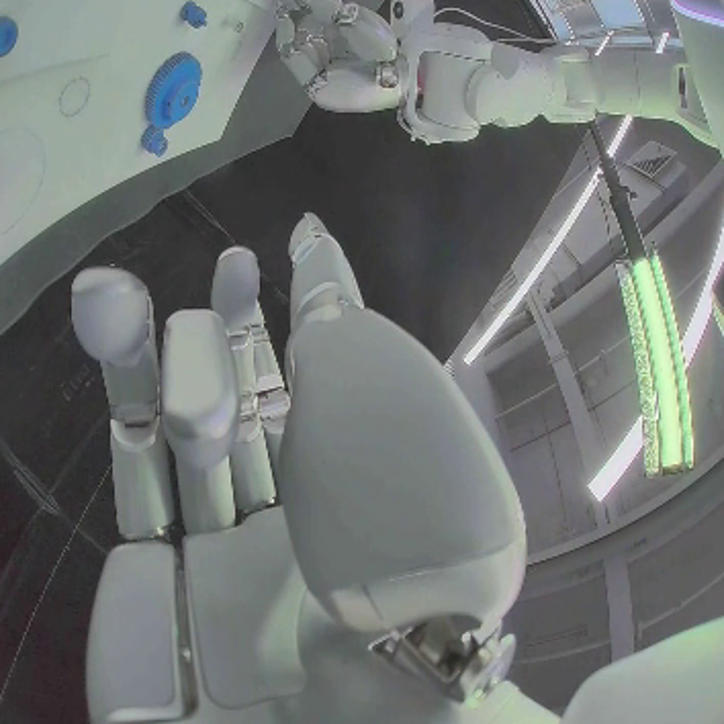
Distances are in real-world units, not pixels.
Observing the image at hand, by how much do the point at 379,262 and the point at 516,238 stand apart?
2.451ft

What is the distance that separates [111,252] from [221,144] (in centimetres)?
45.1

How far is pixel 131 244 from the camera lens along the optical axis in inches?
21.33

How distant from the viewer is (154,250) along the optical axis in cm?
60.3

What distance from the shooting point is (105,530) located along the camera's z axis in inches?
16.55

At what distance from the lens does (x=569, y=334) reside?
8.451 feet

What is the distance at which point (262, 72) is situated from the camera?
0.288m

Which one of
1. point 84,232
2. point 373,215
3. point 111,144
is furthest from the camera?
point 373,215

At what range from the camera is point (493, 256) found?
49.96 inches

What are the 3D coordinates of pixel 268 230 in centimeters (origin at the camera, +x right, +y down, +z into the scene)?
(-32.8, -37.8, 90.1)

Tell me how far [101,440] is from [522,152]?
5.997ft

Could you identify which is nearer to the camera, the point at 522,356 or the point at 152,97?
the point at 152,97

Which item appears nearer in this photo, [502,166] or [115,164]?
[115,164]

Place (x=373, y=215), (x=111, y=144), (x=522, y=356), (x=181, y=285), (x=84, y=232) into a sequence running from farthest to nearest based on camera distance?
(x=522, y=356) > (x=373, y=215) > (x=181, y=285) > (x=84, y=232) > (x=111, y=144)

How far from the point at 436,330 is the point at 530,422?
80.86 inches

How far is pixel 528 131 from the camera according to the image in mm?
1022

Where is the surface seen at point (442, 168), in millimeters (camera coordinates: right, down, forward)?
(364, -653, 1049)

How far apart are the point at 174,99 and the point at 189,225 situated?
66.3 cm

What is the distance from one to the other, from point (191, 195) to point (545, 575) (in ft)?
7.934

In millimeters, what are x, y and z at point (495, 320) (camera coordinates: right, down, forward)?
(1285, -301, 2479)

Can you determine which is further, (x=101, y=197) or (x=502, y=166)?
(x=502, y=166)

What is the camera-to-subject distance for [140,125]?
0.152 m

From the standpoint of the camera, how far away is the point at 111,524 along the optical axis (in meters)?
0.438
